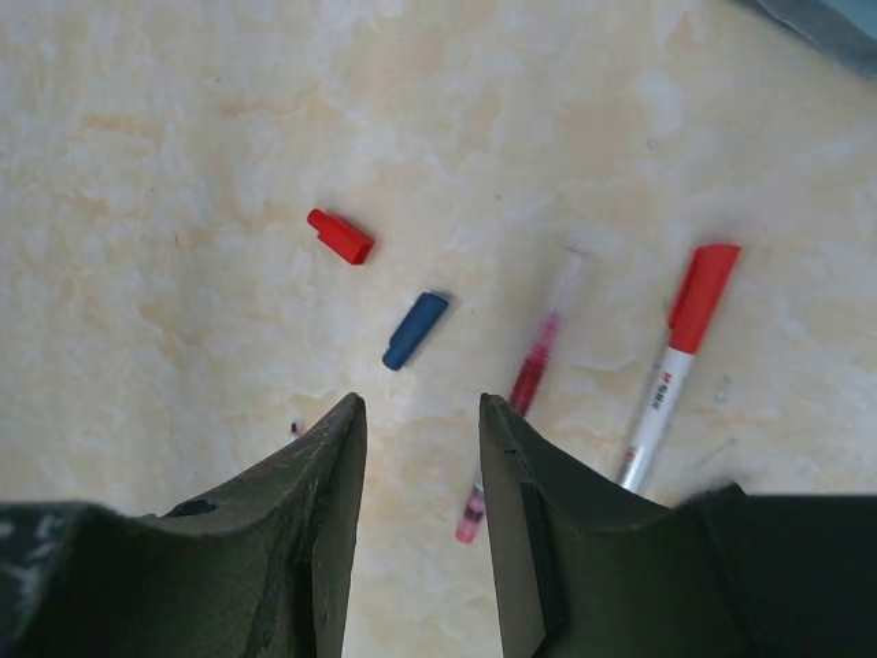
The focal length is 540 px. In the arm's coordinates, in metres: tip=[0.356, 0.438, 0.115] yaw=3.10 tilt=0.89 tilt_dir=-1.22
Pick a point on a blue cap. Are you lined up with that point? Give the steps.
Blue cap: pixel (430, 305)
Spot straight below the gripper: (518, 366)
Error right in the image ≈ -0.037 m
Error up in the image ≈ 0.026 m
Image right, in the arm's axes = (cos(yaw), sin(yaw)) = (cos(3.10), sin(3.10)) = (-0.999, 0.042)
Image up, in the arm's axes = (-sin(yaw), cos(yaw)) = (-0.042, -0.999)
Move = error right × image right + error up × image up = -0.037 × (-0.999, 0.042) + 0.026 × (-0.042, -0.999) = (0.036, -0.028) m
New position = tip + move = (0.356, 0.438) + (0.036, -0.028) = (0.392, 0.410) m
Distance to move = √(0.036² + (-0.028)²) = 0.046 m
Lined up (within 0.02 m)? 0.046 ≥ 0.02, so no
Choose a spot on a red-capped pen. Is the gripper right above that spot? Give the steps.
Red-capped pen: pixel (710, 266)
Spot straight below the gripper: (518, 366)
Error right in the image ≈ 0.074 m
Error up in the image ≈ 0.042 m
Image right, in the arm's axes = (cos(yaw), sin(yaw)) = (cos(3.10), sin(3.10)) = (-0.999, 0.042)
Image up, in the arm's axes = (-sin(yaw), cos(yaw)) = (-0.042, -0.999)
Move = error right × image right + error up × image up = 0.074 × (-0.999, 0.042) + 0.042 × (-0.042, -0.999) = (-0.076, -0.039) m
New position = tip + move = (0.356, 0.438) + (-0.076, -0.039) = (0.280, 0.399) m
Distance to move = √((-0.076)² + (-0.039)²) = 0.085 m
Lined up (within 0.02 m)? 0.085 ≥ 0.02, so no
